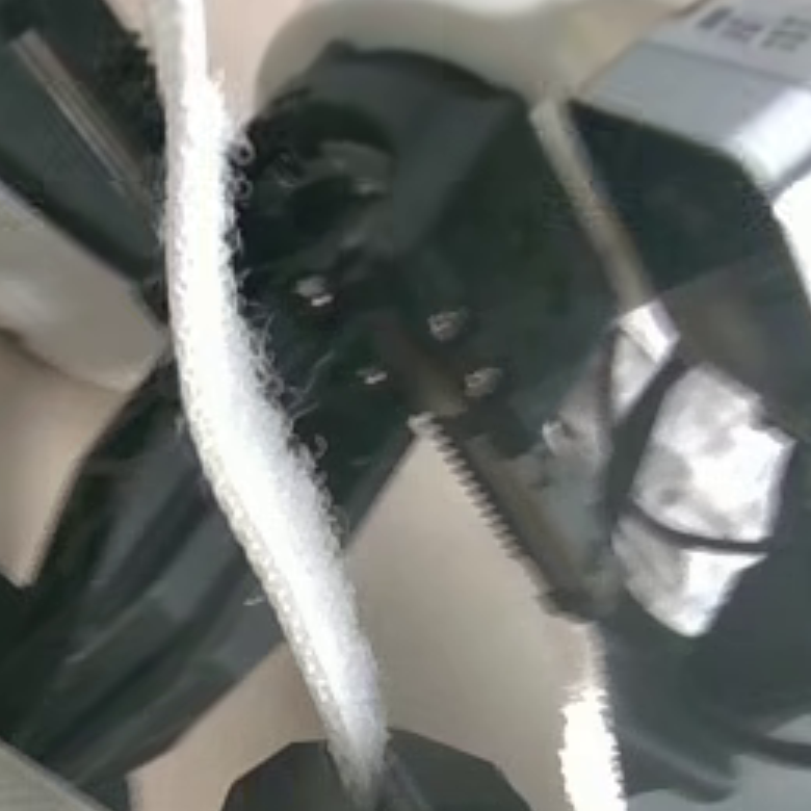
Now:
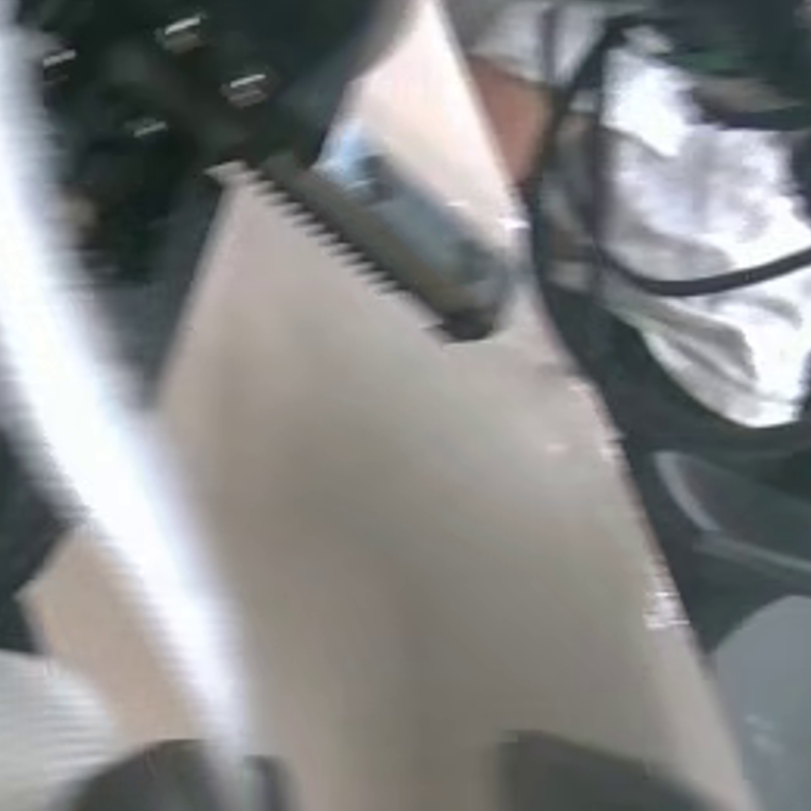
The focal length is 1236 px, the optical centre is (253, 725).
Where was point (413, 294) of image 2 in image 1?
[535, 563]
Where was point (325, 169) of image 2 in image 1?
[519, 461]
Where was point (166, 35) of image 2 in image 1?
[434, 320]
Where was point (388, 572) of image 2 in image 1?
hidden
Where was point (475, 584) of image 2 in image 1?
hidden
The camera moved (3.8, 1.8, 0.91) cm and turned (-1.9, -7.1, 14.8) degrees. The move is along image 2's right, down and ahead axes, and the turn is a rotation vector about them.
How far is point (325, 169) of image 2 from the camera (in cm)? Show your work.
Same point in image 1: (519, 461)
Lens distortion: small
Without the rotation = (519, 461) rotated by (1.9, 7.1, -14.8) degrees = (600, 327)
Parallax in x = 600 − 325 = 275 px
Pixels from centre = 600 − 253 = 347 px
Depth = (focal length × move right − pixels from centre × move ahead) / parallax = (1236 × 3.8 − 347 × 0.91) / 275 = (4696.8 − 315.77) / 275 = 4381.03 / 275 = 15.9 cm
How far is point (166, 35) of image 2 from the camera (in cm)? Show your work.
Same point in image 1: (434, 320)
Lens distortion: small
Without the rotation = (434, 320) rotated by (1.9, 7.1, -14.8) degrees = (476, 211)
Parallax in x = 476 − 166 = 310 px
Pixels from centre = 476 − 253 = 223 px
Depth = (focal length × move right − pixels from centre × move ahead) / parallax = (1236 × 3.8 − 223 × 0.91) / 310 = (4696.8 − 202.93) / 310 = 4493.87 / 310 = 14.5 cm
